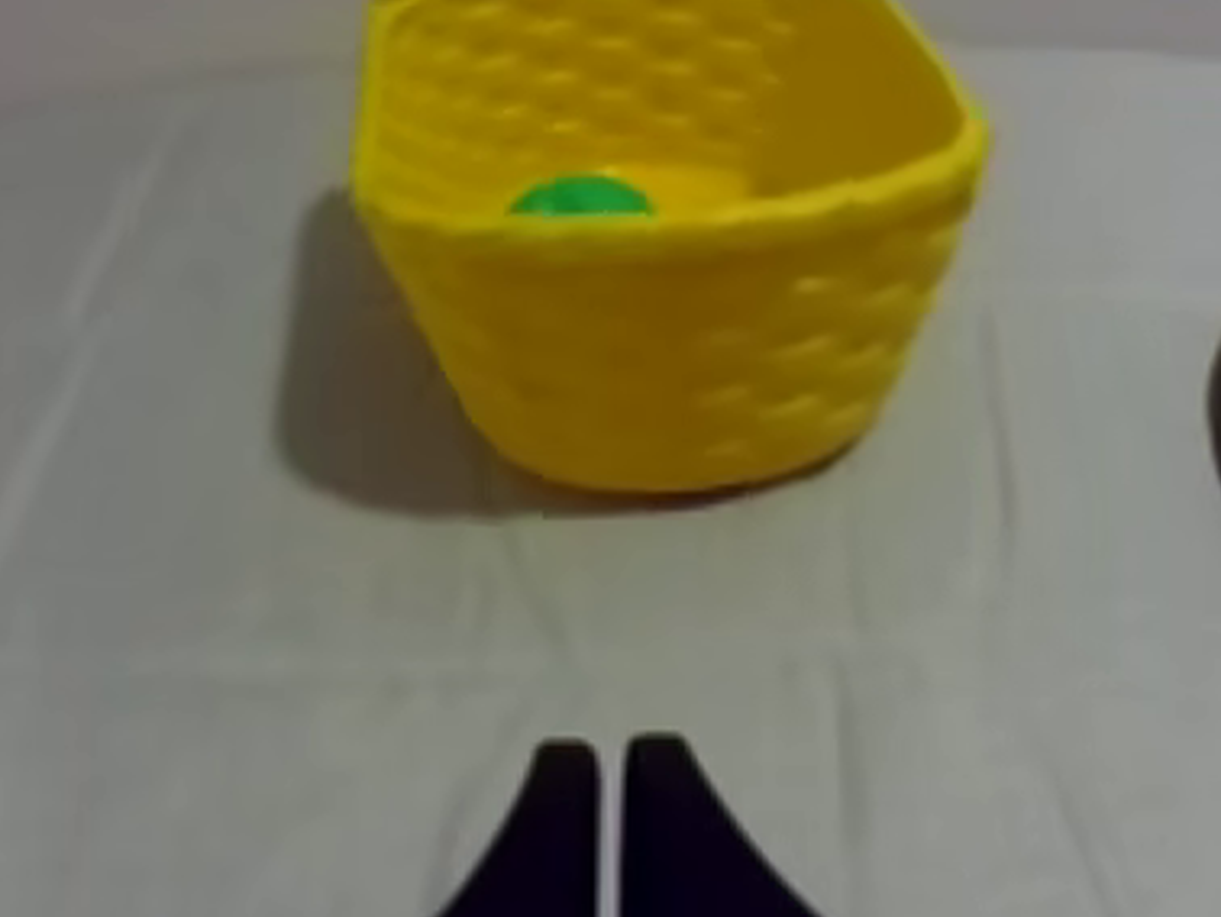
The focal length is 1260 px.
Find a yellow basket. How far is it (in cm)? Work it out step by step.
Location: (673, 343)
Opposite edges: (363, 209), (967, 209)
Apparent span = 967 - 363 = 604 px
Real span ≈ 17.1 cm
Distance = focal length * real span / apparent span = 1260 * 17.1 / 604 = 35.7 cm
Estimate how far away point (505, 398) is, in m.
0.372
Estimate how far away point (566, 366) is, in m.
0.350
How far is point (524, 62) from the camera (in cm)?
50.2
